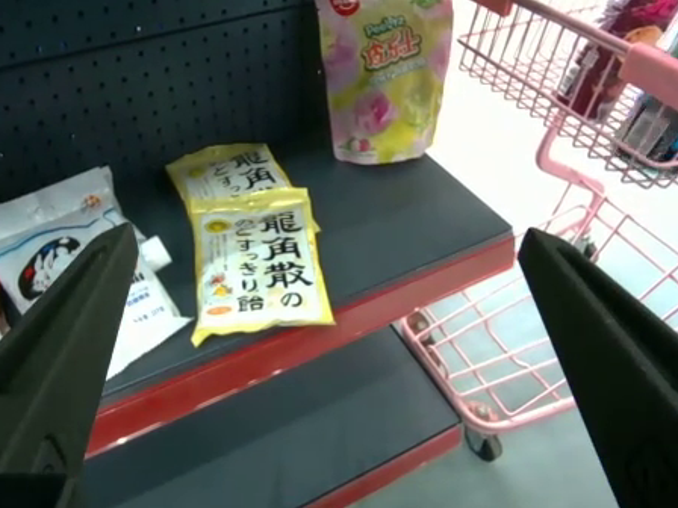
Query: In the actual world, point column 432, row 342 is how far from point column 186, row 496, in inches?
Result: 19.3
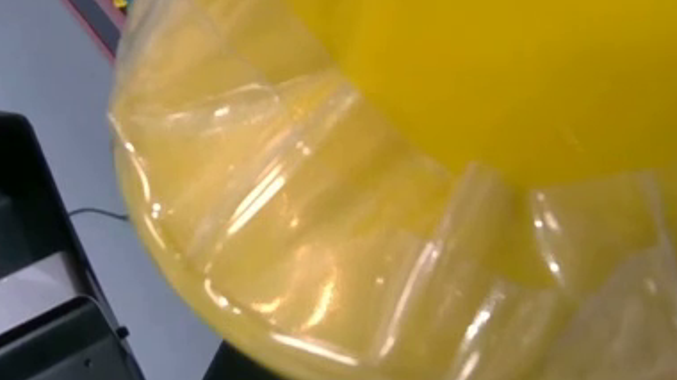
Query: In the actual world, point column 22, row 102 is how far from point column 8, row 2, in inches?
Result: 17.5
